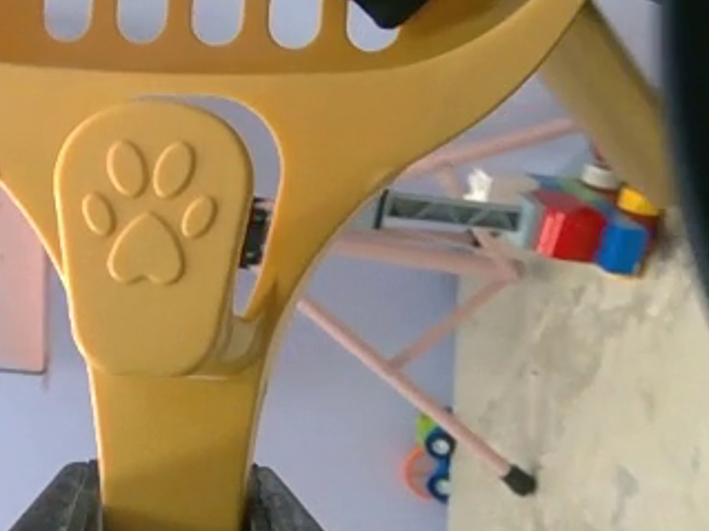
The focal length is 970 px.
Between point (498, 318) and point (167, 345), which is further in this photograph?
point (498, 318)

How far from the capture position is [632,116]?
0.421 meters

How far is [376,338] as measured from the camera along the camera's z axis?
111.3 centimetres

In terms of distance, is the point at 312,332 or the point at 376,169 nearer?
the point at 376,169

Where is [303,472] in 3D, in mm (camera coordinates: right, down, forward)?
(-59, 228, 1059)

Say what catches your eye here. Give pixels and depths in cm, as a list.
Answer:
- scoop (154, 232): 9.7 cm

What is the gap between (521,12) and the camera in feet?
0.359

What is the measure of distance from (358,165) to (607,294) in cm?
68.5

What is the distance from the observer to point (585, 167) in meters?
0.742

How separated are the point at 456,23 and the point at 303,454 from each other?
977 millimetres

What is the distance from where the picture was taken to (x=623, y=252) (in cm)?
67.8

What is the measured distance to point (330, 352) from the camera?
1097 mm

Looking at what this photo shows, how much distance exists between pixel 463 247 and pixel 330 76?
0.816m

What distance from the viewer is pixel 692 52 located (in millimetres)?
177

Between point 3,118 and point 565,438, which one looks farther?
point 565,438

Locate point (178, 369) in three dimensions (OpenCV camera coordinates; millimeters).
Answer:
(-19, 11, 102)

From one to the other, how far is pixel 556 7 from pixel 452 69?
0.040ft

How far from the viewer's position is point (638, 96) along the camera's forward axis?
16.45 inches
